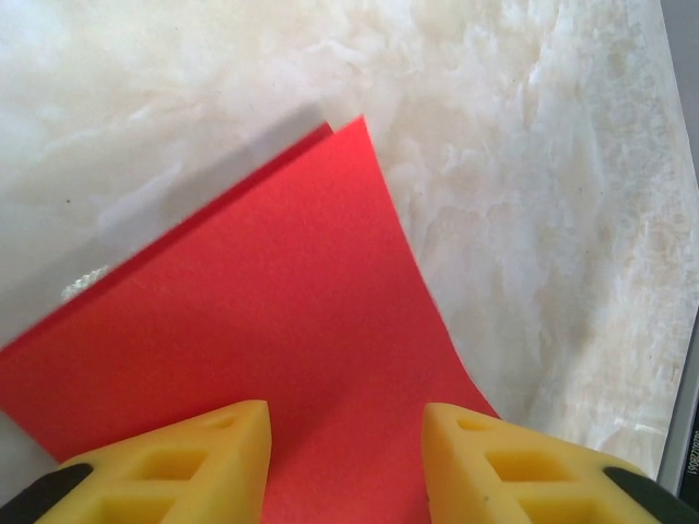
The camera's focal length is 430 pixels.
Q: What's the distance from my viewpoint to point (x=590, y=176)? (in mm) Number only.
A: 245
Q: Identify the one closer to the camera: point (x=62, y=295) or point (x=582, y=57).
A: point (x=62, y=295)
Q: Is it point (x=47, y=98) or point (x=658, y=150) that's farther from the camera?
A: point (x=658, y=150)
Q: Give an estimate of the distance between point (x=47, y=98) and point (x=658, y=150). (in mm) Number only.
A: 417
Q: Looking at this photo, what's the depth of point (x=316, y=309)? (in mm) Number only.
A: 112
Q: Compute the depth of point (x=245, y=415) in camera coordinates. (in mm) Number only.
A: 81
